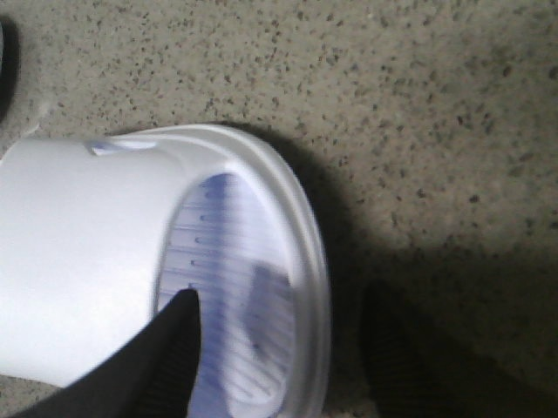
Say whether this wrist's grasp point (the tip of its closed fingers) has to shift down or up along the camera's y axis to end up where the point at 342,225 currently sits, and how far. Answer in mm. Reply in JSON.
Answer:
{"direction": "up", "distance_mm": 23}

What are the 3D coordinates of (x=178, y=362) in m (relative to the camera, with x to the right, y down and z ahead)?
(-0.022, 0.034, 0.091)

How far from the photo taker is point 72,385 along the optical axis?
0.072 m

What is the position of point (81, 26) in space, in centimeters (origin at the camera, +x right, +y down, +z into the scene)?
(-11.0, -9.5, 23.6)

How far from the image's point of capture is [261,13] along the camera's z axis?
0.536 feet

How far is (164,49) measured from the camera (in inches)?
7.66

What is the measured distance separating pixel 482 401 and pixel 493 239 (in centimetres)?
6.0

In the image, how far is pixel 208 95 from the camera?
0.176 m

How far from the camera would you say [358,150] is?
136mm

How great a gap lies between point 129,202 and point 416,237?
0.088 meters

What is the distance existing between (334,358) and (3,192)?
127 mm

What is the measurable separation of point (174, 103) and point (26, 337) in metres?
0.106

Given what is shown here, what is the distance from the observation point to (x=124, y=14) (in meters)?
0.214

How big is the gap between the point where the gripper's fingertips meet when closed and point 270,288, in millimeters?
13

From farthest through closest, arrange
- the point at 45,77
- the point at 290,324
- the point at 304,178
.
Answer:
the point at 45,77, the point at 304,178, the point at 290,324

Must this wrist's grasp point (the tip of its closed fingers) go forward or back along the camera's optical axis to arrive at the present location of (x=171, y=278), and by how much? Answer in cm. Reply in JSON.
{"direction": "forward", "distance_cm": 2.6}

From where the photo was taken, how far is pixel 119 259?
130 millimetres

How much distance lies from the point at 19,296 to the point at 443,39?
15.5 centimetres

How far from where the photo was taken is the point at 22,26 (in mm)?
277

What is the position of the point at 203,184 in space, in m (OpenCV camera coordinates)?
(-0.026, -0.005, 0.141)

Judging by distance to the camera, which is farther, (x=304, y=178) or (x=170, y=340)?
(x=304, y=178)

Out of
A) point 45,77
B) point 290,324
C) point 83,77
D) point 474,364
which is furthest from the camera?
point 45,77

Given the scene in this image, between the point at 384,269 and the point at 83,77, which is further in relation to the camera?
the point at 83,77

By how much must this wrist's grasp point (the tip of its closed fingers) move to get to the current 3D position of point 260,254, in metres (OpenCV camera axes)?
(-0.008, -0.015, 0.014)

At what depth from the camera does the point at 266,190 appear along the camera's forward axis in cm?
12.4

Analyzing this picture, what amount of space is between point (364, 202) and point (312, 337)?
0.045 m
